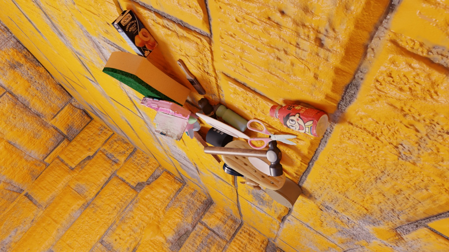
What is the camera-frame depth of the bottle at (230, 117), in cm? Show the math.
Edge pixels: (213, 106), (246, 128)
Actual size across the line of sight ~ 12.7 cm
Apparent size = sqrt((246 - 213)**2 + (128 - 106)**2) = 40 px
Focal length ~ 320 px
Distance = focal length * actual size / apparent size = 320 * 12.7 / 40 = 101.6 cm
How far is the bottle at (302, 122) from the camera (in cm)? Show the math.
Edge pixels: (269, 109), (327, 127)
Actual size across the line of sight ~ 14.2 cm
Apparent size = sqrt((327 - 269)**2 + (127 - 109)**2) = 61 px
Distance = focal length * actual size / apparent size = 320 * 14.2 / 61 = 74.5 cm
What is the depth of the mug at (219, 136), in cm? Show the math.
Edge pixels: (208, 130), (232, 141)
Actual size across the line of sight ~ 10.0 cm
Apparent size = sqrt((232 - 208)**2 + (141 - 130)**2) = 26 px
Distance = focal length * actual size / apparent size = 320 * 10.0 / 26 = 123.1 cm
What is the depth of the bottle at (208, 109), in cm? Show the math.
Edge pixels: (202, 97), (214, 118)
Actual size across the line of sight ~ 8.3 cm
Apparent size = sqrt((214 - 202)**2 + (118 - 97)**2) = 24 px
Distance = focal length * actual size / apparent size = 320 * 8.3 / 24 = 110.7 cm
